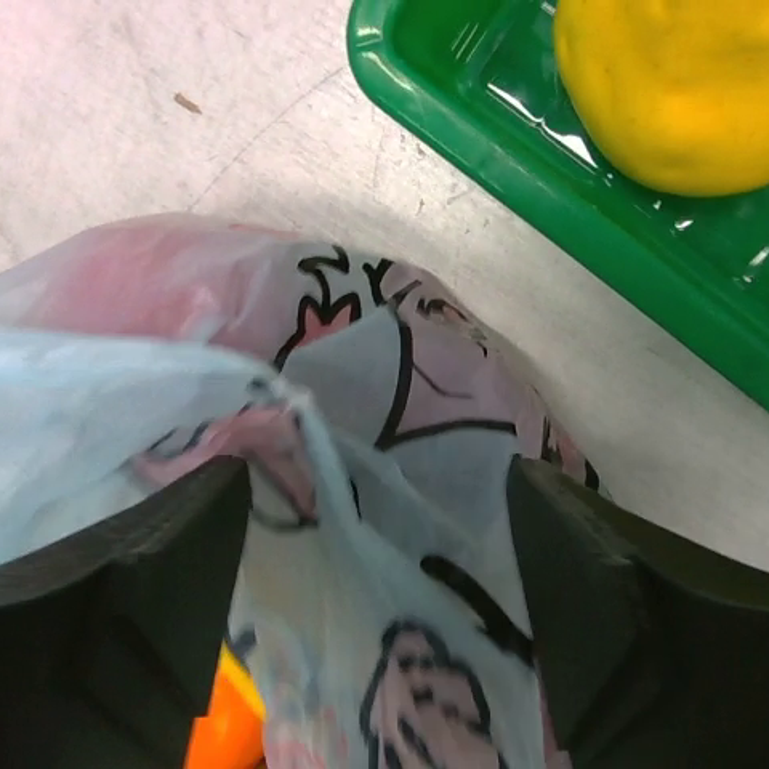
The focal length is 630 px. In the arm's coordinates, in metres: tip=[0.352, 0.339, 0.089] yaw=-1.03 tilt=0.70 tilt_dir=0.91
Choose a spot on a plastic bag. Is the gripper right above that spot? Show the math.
Plastic bag: at (369, 377)
Going straight down, the gripper lands at: (389, 435)
Gap right in the picture ≈ -0.007 m
Gap up in the picture ≈ 0.015 m
Picture right, in the arm's axes = (cos(yaw), sin(yaw)) = (cos(-1.03), sin(-1.03)) = (0.515, -0.857)
Picture up, in the arm's axes = (-sin(yaw), cos(yaw)) = (0.857, 0.515)
Move = gap right × picture right + gap up × picture up = -0.007 × (0.515, -0.857) + 0.015 × (0.857, 0.515) = (0.009, 0.014) m
Target = tip + move = (0.352, 0.339) + (0.009, 0.014) = (0.361, 0.353) m
Length of the move = √(0.009² + 0.014²) = 0.017 m
Lined up (within 0.02 m)? 0.017 < 0.02, so yes
